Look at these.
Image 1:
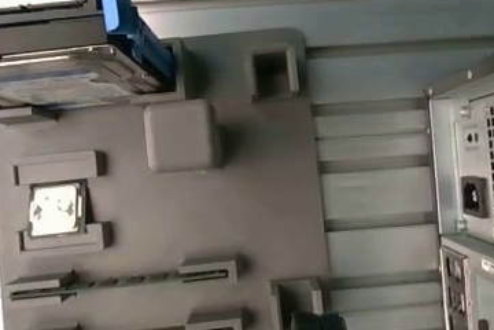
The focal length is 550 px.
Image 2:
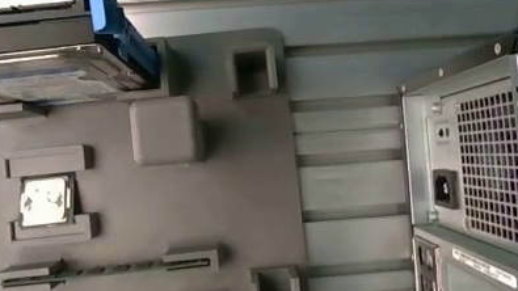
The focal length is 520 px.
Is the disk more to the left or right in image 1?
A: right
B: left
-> B: left
